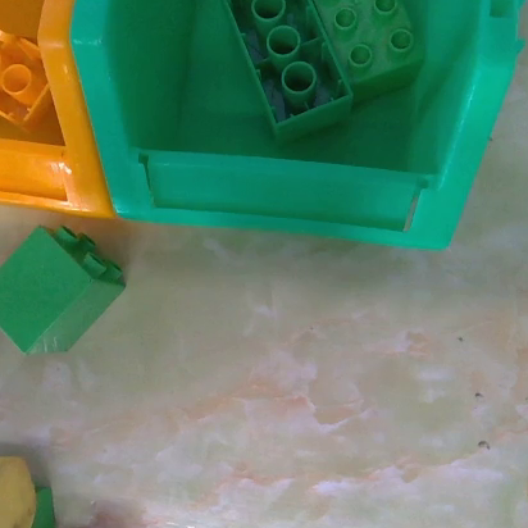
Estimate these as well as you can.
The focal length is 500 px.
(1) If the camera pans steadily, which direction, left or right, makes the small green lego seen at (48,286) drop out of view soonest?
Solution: right
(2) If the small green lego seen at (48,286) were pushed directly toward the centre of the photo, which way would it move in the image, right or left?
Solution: right
